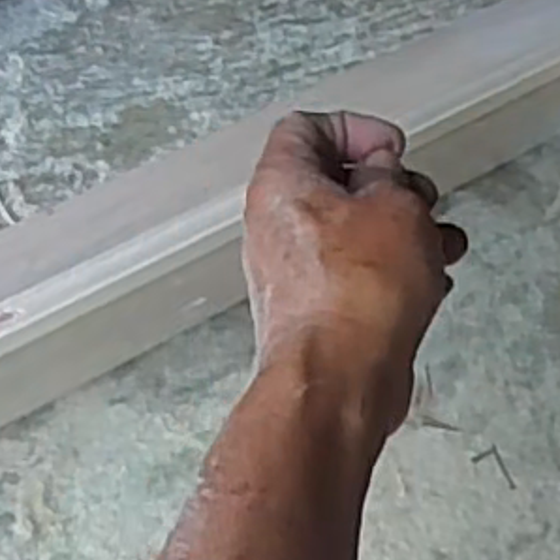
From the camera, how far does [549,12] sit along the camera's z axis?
2.222ft

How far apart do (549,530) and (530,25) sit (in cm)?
30.9

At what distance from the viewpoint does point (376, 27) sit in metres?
0.83

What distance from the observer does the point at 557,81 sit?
2.231ft

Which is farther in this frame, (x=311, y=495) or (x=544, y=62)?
(x=544, y=62)

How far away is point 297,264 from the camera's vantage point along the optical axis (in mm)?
341

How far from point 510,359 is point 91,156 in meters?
0.32

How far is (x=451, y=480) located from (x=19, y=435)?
251 mm

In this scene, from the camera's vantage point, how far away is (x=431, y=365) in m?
0.65

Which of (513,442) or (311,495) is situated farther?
(513,442)

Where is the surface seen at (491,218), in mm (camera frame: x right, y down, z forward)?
(141, -41, 712)

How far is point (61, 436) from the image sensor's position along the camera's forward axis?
621mm

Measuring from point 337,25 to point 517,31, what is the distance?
194mm

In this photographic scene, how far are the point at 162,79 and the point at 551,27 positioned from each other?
284 mm

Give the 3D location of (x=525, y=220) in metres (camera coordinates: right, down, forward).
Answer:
(0.164, -0.040, 0.714)

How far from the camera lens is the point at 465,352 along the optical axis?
0.66 m

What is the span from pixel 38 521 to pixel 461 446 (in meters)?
0.24

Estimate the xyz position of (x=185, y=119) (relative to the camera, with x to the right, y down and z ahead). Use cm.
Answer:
(-6.9, -11.6, 76.9)

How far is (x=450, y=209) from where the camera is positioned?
0.71 meters

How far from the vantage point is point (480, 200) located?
2.365 ft
